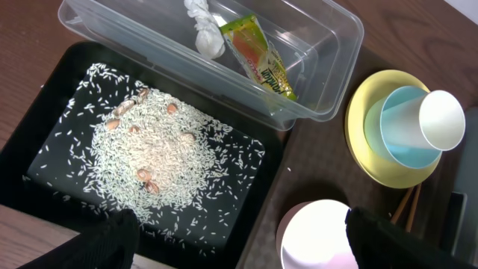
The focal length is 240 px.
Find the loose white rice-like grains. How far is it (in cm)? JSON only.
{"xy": [157, 150], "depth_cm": 30.5}
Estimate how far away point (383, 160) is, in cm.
37.9
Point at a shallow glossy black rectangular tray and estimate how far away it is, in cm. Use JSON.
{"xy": [52, 112], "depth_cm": 27.2}
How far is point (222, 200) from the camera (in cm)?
31.9
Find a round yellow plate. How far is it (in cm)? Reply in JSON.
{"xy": [358, 142], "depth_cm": 37.0}
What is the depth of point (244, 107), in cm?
33.4
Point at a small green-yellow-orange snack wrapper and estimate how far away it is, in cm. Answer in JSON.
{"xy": [261, 60], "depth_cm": 33.1}
